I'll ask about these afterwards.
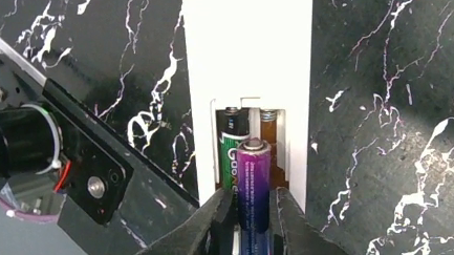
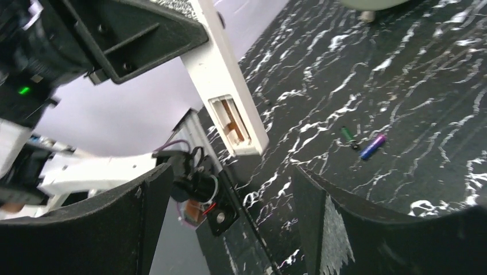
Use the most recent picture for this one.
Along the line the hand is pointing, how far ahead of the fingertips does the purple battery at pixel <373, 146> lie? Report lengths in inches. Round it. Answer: 5 inches forward.
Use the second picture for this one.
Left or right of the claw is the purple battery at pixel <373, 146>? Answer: Pretty sure it's right.
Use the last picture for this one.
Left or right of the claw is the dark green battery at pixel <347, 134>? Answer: Right, I think.
